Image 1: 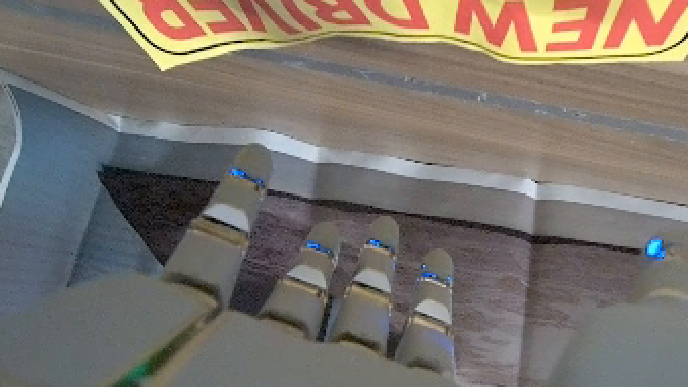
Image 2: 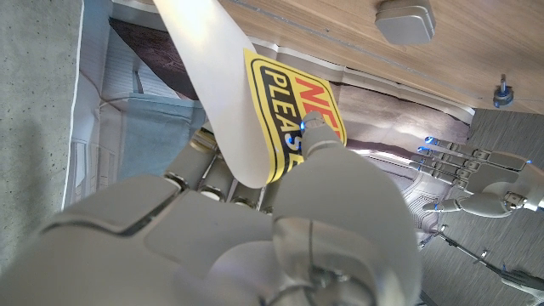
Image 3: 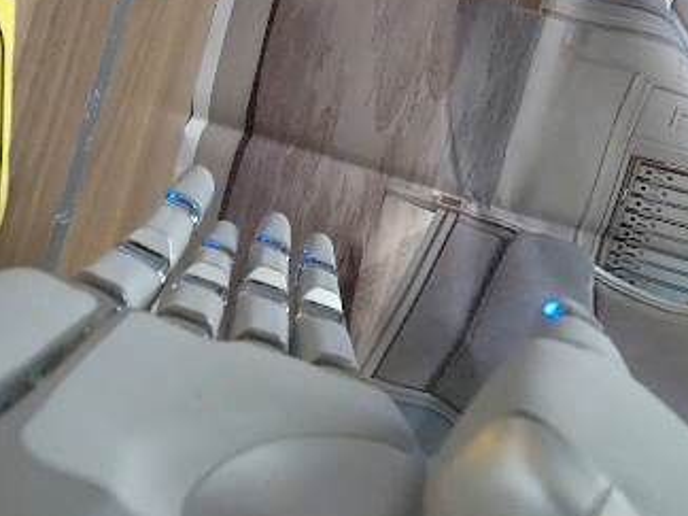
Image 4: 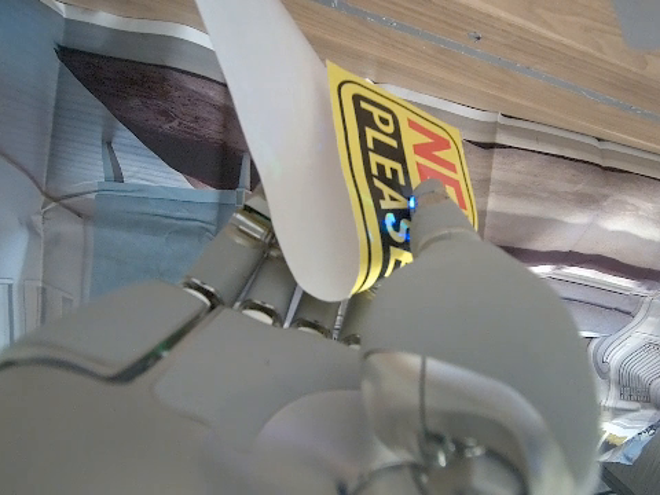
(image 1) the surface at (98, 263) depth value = 0.522 m
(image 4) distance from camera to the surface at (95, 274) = 0.532 m
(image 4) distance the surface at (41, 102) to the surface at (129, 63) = 0.130 m
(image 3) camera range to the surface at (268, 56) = 0.433 m
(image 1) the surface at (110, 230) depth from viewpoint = 0.530 m
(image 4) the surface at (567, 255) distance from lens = 0.591 m
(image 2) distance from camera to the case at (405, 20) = 0.253 m
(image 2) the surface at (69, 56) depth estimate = 0.598 m
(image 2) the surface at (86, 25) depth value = 0.433 m
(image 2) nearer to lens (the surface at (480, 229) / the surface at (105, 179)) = the surface at (105, 179)
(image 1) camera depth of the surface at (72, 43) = 0.350 m
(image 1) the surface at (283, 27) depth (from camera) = 0.233 m
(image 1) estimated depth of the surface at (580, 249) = 0.429 m
